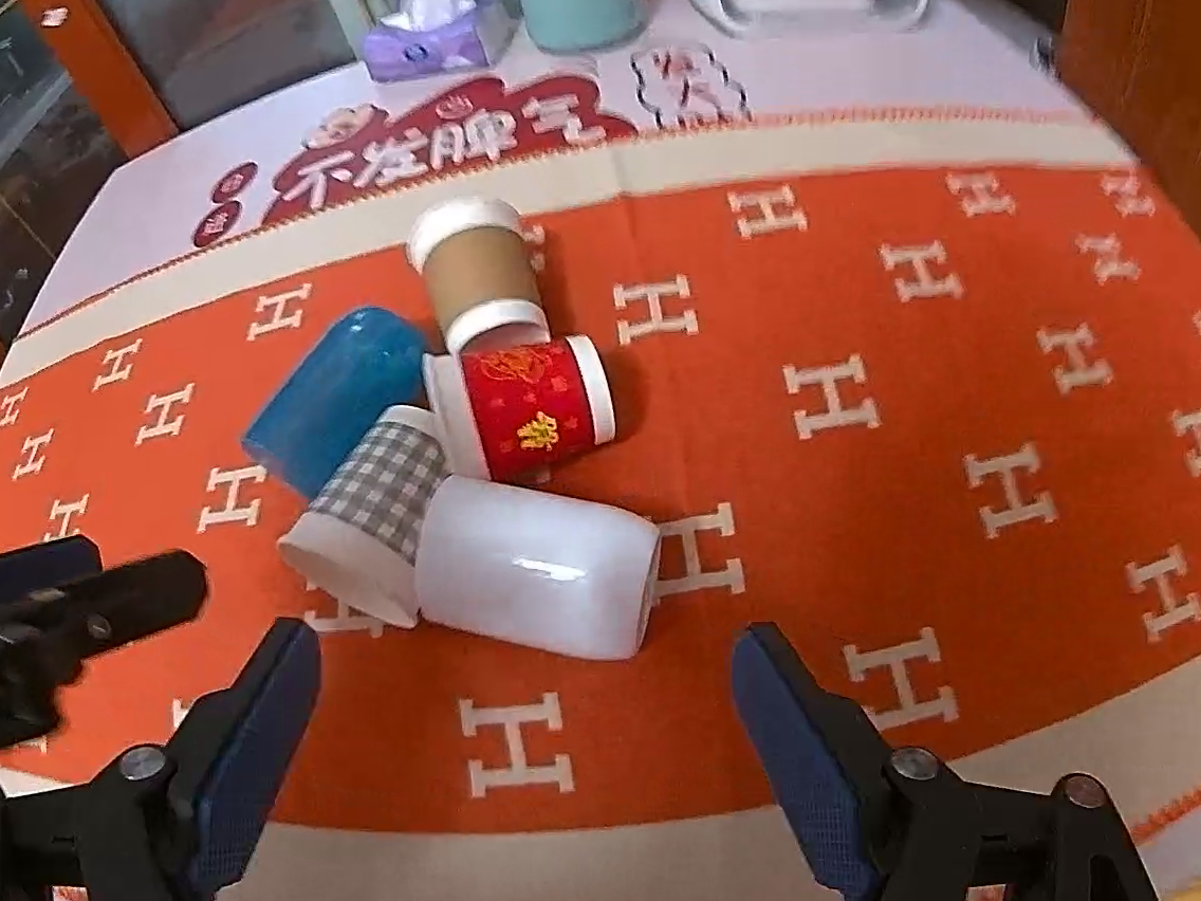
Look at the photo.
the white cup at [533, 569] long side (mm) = 97
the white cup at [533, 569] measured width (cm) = 6.4
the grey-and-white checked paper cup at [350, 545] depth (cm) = 26.8
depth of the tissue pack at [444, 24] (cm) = 55.3
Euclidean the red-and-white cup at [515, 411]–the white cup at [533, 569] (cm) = 7.5
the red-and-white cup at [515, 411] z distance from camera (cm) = 29.4
